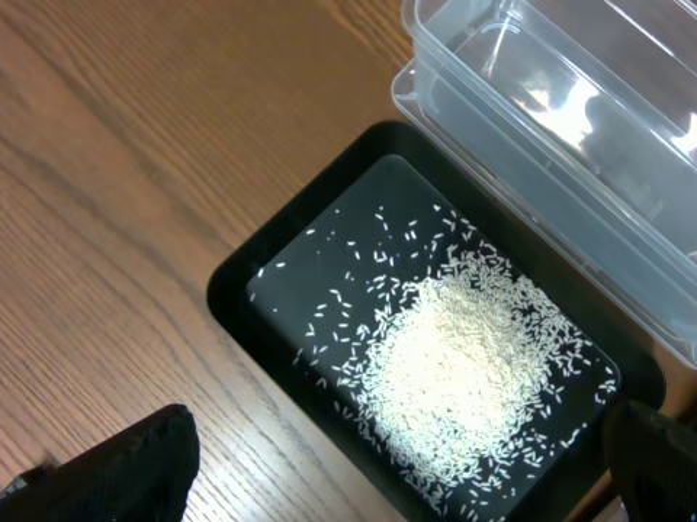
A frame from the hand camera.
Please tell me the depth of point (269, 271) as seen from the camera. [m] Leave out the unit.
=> 0.352
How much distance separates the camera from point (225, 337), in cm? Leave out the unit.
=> 34.6
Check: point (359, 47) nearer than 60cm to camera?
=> yes
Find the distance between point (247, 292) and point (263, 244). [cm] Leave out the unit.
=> 3.7
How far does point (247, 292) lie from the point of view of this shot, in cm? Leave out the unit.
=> 35.1
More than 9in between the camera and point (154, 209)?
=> yes
